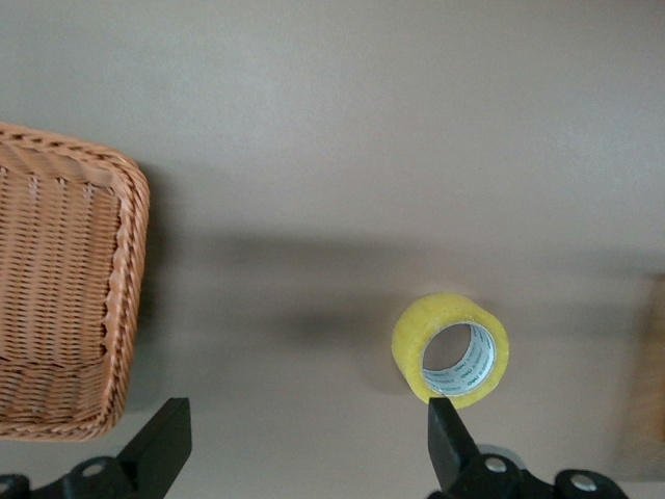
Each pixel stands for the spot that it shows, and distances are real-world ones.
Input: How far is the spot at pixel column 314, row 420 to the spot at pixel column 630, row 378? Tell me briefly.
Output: approx 15 inches
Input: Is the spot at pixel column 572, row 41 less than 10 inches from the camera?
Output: no
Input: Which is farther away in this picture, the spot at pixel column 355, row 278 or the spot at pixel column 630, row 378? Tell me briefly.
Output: the spot at pixel column 630, row 378
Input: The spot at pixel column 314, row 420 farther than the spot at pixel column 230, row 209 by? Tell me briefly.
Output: It's 2 inches farther away.
